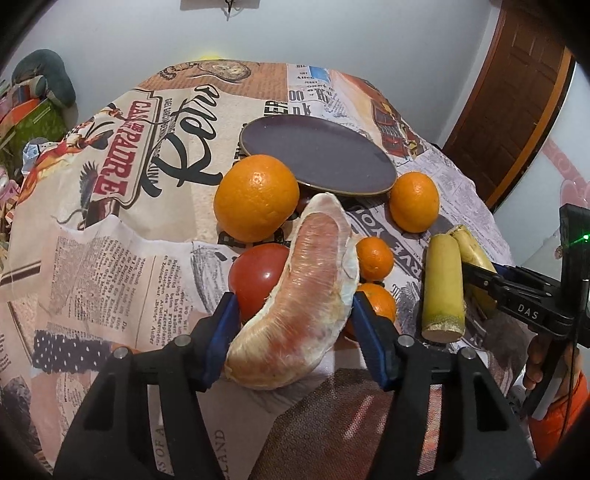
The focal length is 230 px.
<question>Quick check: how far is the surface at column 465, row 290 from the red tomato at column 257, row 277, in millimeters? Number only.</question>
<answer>212</answer>
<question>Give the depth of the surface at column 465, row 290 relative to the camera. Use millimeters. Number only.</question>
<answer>184</answer>
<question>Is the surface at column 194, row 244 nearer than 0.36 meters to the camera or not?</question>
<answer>yes</answer>
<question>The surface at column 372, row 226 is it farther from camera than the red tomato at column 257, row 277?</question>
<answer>yes</answer>
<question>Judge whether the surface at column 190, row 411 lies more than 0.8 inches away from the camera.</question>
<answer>yes</answer>
